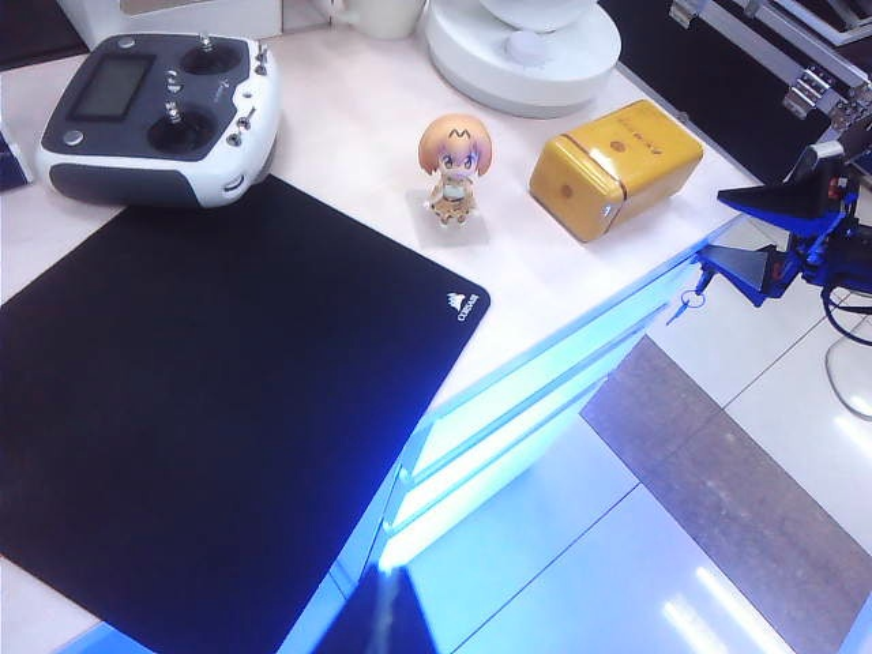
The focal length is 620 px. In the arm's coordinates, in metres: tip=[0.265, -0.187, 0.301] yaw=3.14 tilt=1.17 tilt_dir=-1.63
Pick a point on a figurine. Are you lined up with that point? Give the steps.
Figurine: at (454, 166)
Spot straight below the gripper: below the picture
Error right in the picture ~ 0.035 m
Error up in the picture ~ 0.351 m
Picture right, in the arm's axes = (cos(yaw), sin(yaw)) = (cos(3.14), sin(3.14)) = (-1.000, 0.002)
Picture up, in the arm's axes = (-sin(yaw), cos(yaw)) = (-0.002, -1.000)
Move = error right * picture right + error up * picture up = 0.035 * (-1.000, 0.002) + 0.351 * (-0.002, -1.000) = (-0.036, -0.351) m
Goal = tip + move = (0.265, -0.187) + (-0.036, -0.351) = (0.229, -0.538) m
Length of the move = sqrt((-0.036)**2 + (-0.351)**2) = 0.353 m
Lined up (within 0.02 m)? 0.353 >= 0.02, so no
